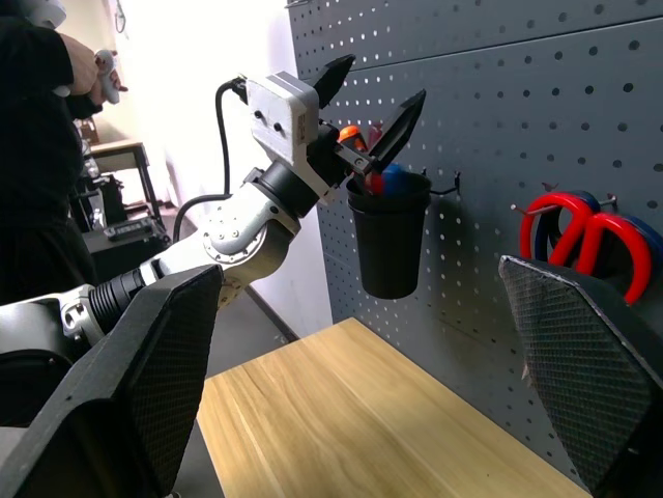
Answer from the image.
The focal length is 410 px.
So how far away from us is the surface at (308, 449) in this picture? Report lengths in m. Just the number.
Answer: 0.475
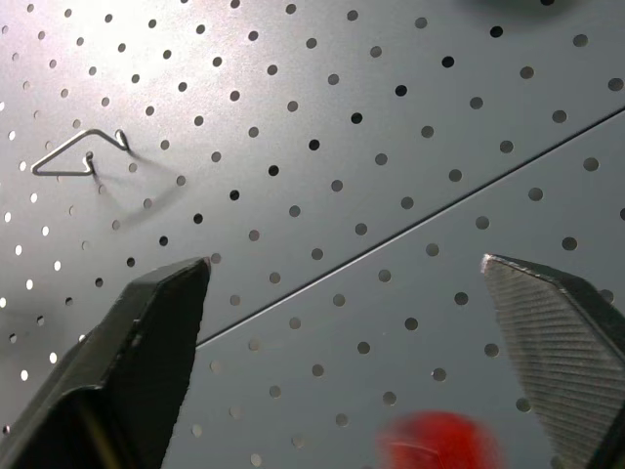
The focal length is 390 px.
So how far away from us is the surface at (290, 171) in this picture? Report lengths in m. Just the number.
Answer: 0.213
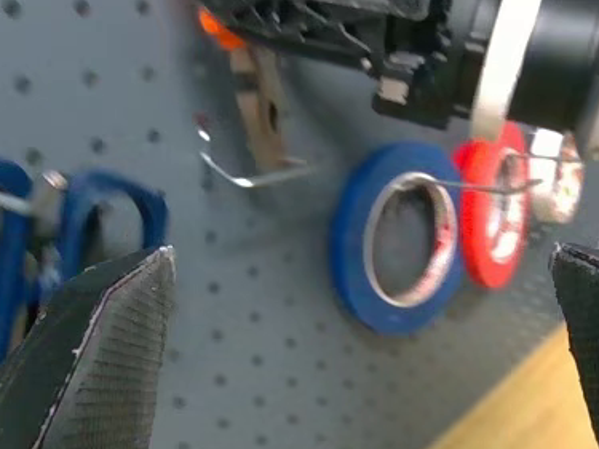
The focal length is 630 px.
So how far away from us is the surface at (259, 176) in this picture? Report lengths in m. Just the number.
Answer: 0.295
